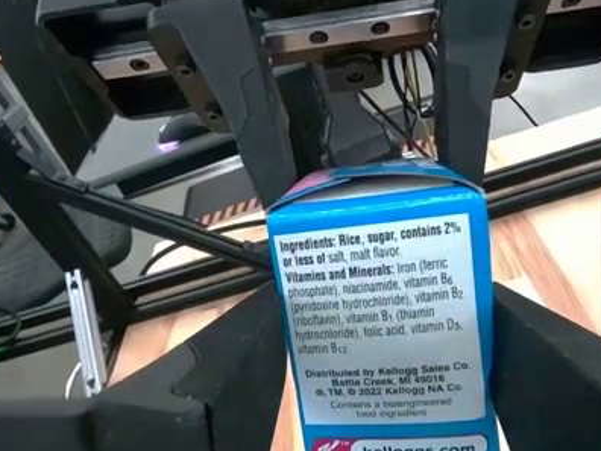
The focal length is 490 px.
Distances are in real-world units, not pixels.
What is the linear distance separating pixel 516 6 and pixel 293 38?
0.224ft

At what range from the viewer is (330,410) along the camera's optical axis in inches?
4.12

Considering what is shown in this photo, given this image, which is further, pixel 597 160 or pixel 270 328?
pixel 597 160

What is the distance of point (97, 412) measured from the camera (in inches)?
1.58

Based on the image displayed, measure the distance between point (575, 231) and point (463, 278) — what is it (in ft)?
1.727

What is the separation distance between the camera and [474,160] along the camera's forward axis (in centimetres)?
13.4

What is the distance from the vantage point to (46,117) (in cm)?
328.7

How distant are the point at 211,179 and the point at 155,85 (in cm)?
275.1

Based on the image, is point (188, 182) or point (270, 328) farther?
point (188, 182)

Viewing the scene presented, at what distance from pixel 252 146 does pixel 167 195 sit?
2.897m

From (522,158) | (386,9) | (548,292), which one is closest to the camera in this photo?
(386,9)

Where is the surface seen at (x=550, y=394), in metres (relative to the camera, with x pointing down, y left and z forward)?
(0.026, -0.039, 0.073)

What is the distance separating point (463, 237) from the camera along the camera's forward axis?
9.2 cm

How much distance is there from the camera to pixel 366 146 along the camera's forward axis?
1.761 ft

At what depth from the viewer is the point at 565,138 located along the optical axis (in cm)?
67.9

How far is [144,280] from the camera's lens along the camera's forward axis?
28.37 inches

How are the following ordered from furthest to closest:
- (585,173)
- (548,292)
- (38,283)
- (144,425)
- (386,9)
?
1. (38,283)
2. (585,173)
3. (548,292)
4. (386,9)
5. (144,425)

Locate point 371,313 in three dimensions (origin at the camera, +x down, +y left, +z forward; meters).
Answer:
(0.018, -0.014, 0.098)

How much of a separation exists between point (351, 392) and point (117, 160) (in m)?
0.976

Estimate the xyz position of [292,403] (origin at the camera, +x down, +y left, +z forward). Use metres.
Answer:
(0.176, 0.007, 0.492)

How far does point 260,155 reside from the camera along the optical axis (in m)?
0.137

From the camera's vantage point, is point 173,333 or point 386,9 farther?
point 173,333

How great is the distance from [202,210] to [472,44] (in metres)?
2.547
